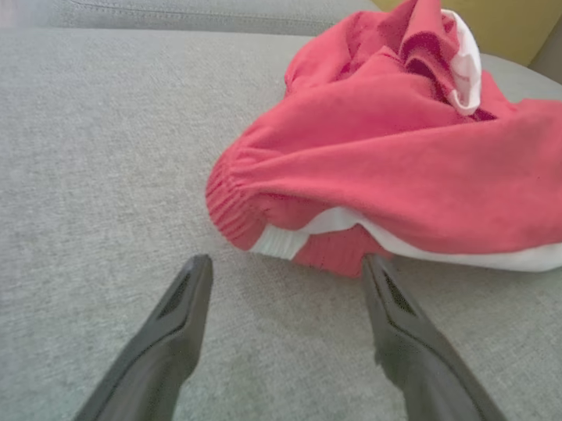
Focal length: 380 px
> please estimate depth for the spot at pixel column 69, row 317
115mm from the camera.
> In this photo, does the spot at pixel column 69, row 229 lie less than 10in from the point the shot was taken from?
Yes
